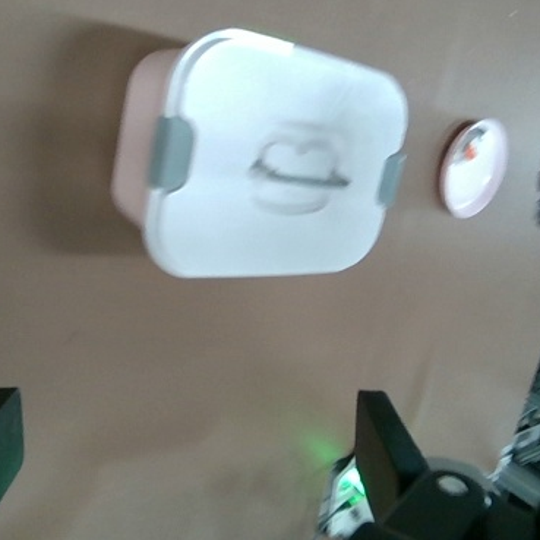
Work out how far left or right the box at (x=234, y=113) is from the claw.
Right 20 mm.
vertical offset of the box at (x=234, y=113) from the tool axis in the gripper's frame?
Up 117 mm.
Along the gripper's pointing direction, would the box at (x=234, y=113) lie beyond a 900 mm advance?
No.
